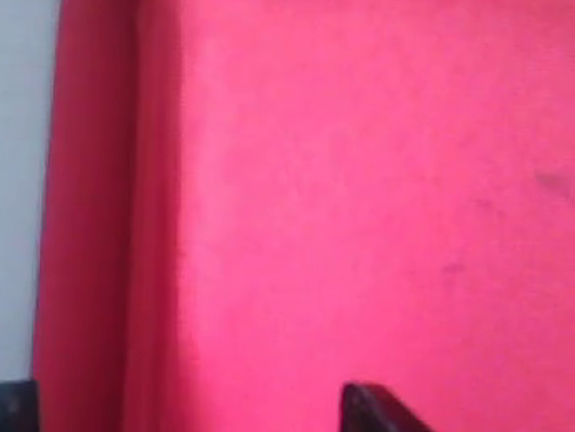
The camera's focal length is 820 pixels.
[request] What distance is point (522,145) from the camera at, in mm? Tell me briefly.
[reply] Estimated at 181mm.
[request] What distance is point (174,190) from the camera at, in mm? Tell me briefly.
[reply] Estimated at 154mm.
[request] What distance is point (157,120) from the camera at, in mm? Tell me briefly.
[reply] Estimated at 152mm.
[request] What distance is point (174,25) from the camera at, in mm? Tell me briefly.
[reply] Estimated at 151mm.
